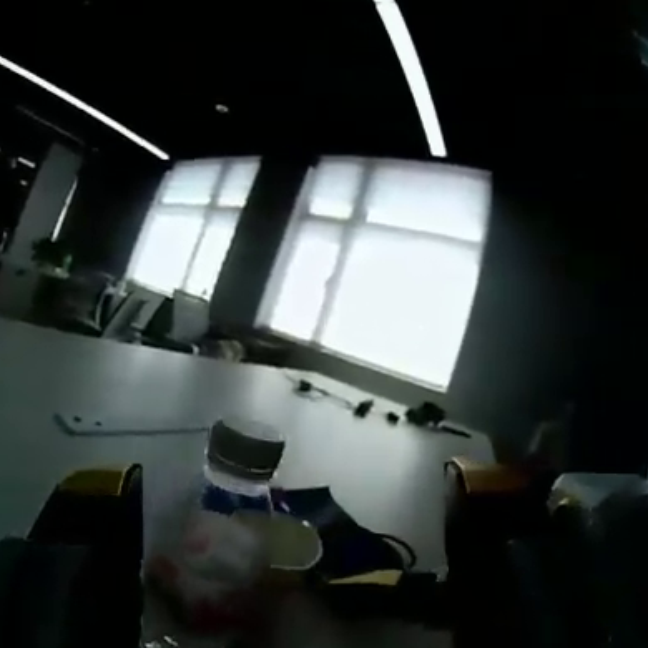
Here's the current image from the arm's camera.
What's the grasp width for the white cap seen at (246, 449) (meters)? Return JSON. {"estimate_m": 0.032}
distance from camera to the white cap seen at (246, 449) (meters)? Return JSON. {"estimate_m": 0.136}
